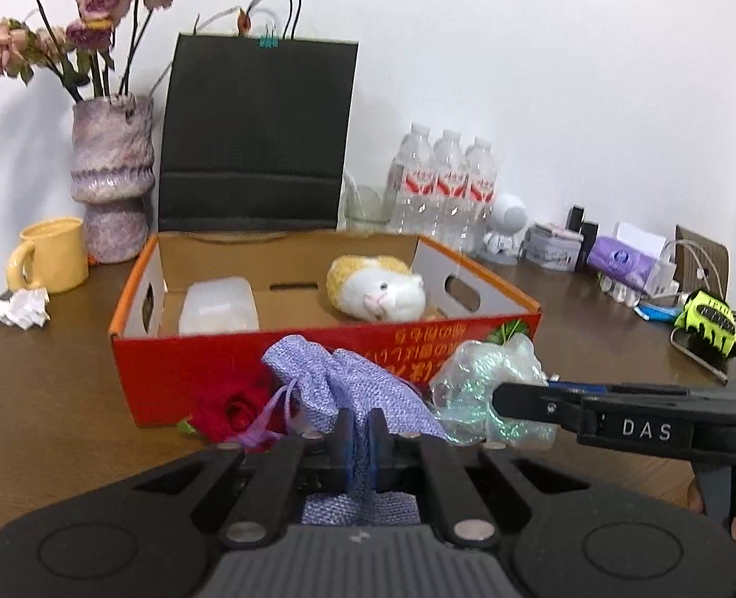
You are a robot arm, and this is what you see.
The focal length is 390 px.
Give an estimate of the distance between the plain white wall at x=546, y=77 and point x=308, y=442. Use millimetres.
845 millimetres
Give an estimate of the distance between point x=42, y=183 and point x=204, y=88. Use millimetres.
357 millimetres
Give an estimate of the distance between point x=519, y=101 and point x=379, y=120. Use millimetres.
298 millimetres
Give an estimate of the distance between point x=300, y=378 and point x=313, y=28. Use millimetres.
594 millimetres
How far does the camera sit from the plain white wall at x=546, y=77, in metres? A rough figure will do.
0.66 metres
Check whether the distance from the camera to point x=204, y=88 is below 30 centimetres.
No
